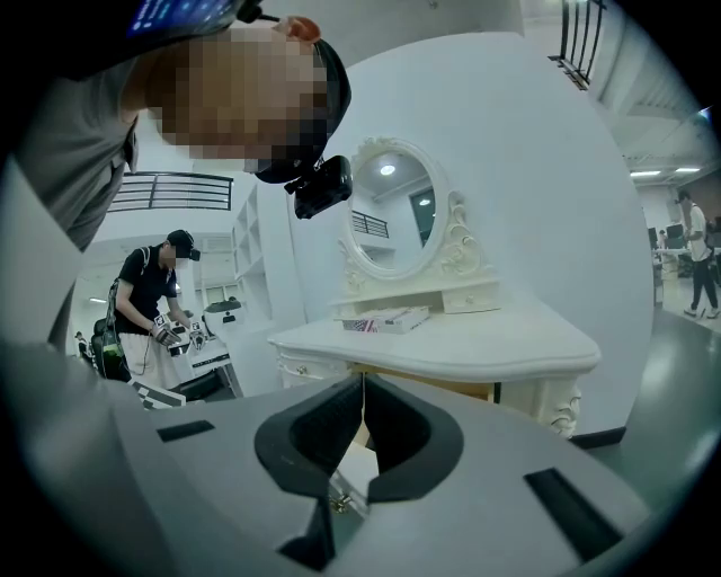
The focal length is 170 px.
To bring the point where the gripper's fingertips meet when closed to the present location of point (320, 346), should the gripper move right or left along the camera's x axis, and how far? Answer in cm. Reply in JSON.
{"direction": "left", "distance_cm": 11.0}

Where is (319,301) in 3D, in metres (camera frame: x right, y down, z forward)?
(-0.294, 0.076, 1.116)

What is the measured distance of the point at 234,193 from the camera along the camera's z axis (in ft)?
8.41

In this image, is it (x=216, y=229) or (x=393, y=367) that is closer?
(x=393, y=367)

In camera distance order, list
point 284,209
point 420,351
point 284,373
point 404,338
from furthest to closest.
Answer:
1. point 284,209
2. point 284,373
3. point 404,338
4. point 420,351

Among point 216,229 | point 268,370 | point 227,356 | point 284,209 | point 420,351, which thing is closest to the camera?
point 420,351

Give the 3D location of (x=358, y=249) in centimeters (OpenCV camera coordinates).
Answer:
(-2.3, -20.3, 83.7)

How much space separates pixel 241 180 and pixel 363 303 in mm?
3239

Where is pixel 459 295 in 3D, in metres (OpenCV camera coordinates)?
(0.282, 0.017, 0.463)

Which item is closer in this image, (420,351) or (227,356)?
(420,351)

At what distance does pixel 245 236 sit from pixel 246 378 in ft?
3.99

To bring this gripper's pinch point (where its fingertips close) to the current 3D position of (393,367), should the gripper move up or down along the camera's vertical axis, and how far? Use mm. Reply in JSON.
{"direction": "down", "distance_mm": 90}

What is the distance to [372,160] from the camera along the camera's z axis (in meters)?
0.74

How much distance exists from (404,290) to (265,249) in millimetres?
1011

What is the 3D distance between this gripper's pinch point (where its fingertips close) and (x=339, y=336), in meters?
0.42

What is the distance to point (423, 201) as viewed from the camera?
0.64 m

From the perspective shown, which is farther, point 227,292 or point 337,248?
point 227,292

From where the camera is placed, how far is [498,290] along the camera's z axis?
40.2 cm

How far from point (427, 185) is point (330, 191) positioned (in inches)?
23.68

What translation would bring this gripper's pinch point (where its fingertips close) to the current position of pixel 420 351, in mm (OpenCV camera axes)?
(111, 57, 183)

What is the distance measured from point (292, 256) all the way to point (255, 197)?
24.27 inches

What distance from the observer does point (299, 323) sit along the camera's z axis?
119.7cm

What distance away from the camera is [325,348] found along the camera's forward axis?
431 millimetres

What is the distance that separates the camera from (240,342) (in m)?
0.89

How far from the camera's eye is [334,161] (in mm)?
187

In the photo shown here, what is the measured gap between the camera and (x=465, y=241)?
20.72 inches

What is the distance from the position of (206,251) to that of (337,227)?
3711mm
